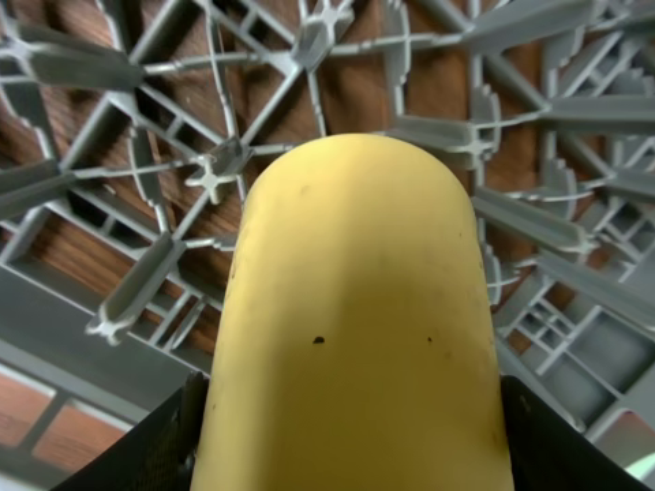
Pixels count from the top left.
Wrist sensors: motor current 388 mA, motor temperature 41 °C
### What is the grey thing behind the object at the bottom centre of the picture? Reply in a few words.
A plastic rack with prongs

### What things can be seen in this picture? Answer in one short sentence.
A rounded yellow object, a grey plastic rack with prongs, dark gripper parts and a brown surface.

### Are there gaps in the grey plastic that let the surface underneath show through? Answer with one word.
Yes

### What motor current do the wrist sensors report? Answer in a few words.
388 mA

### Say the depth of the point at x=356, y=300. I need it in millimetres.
80 mm

